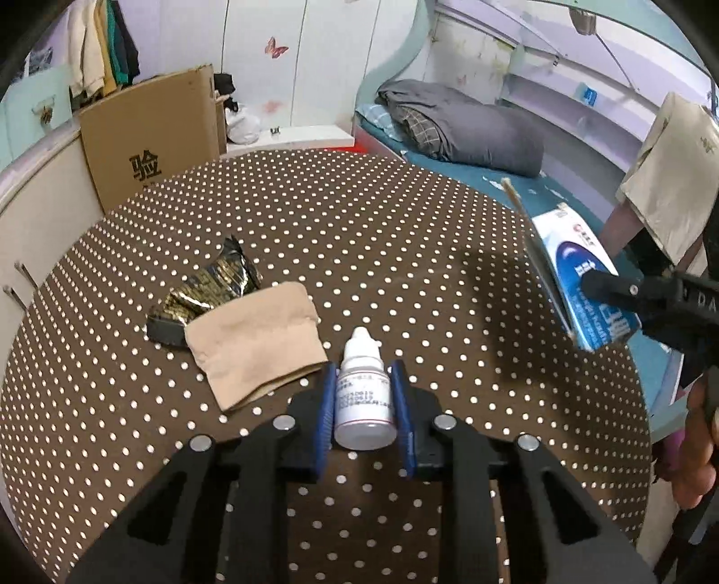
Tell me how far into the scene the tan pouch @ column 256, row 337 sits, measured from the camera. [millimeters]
120 mm.
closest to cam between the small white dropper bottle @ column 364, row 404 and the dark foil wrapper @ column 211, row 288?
The small white dropper bottle.
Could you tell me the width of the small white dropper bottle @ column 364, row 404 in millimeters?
22 mm.
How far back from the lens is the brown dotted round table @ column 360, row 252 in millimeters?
192 mm.
